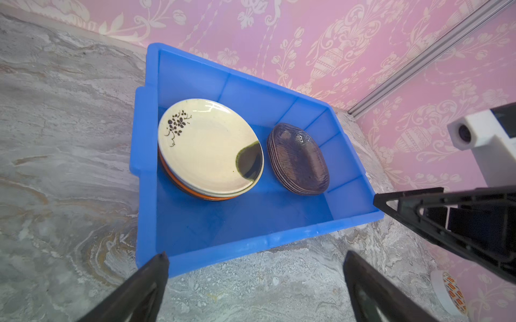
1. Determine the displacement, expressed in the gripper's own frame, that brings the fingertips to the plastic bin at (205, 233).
6 centimeters left, 10 centimeters down, 11 centimeters forward
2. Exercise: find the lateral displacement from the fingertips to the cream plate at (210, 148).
7 centimeters left
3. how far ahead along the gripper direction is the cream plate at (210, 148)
19 centimeters
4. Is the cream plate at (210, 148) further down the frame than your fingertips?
no
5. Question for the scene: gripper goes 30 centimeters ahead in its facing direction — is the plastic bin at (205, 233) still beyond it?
no
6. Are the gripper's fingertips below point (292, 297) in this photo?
no
